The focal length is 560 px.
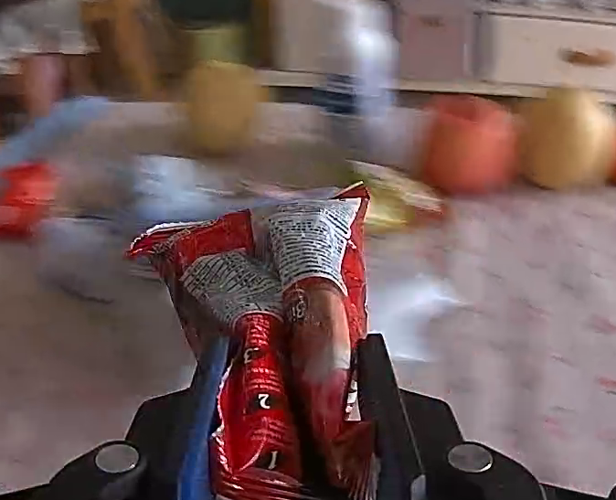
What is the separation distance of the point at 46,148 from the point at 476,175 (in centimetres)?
42.3

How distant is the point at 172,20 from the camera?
1.576 meters

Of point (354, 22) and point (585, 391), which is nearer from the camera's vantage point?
point (585, 391)

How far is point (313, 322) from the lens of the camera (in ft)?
0.385

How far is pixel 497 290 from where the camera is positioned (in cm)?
33.0

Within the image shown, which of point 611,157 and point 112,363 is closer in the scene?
point 112,363

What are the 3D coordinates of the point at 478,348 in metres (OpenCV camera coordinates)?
(0.093, 0.055, 0.296)

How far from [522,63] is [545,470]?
1290 mm

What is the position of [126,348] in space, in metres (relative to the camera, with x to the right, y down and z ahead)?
(-0.106, 0.059, 0.316)

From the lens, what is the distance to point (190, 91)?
45.9 centimetres

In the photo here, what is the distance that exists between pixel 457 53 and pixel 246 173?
3.432 feet

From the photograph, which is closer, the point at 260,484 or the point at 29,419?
the point at 260,484

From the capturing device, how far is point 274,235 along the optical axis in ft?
0.458

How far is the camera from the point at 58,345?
0.319 meters

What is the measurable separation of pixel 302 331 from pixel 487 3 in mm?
1369

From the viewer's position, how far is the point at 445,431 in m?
0.084

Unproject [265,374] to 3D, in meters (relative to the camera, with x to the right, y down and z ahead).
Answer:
(-0.008, 0.025, 0.111)

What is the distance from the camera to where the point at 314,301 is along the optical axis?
121 millimetres

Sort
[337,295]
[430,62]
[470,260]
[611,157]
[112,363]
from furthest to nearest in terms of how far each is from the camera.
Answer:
1. [430,62]
2. [611,157]
3. [470,260]
4. [112,363]
5. [337,295]

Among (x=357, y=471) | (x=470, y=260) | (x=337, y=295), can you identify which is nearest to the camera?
(x=357, y=471)

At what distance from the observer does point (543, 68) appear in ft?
4.246

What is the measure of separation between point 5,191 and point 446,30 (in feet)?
3.817

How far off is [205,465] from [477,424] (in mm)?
207
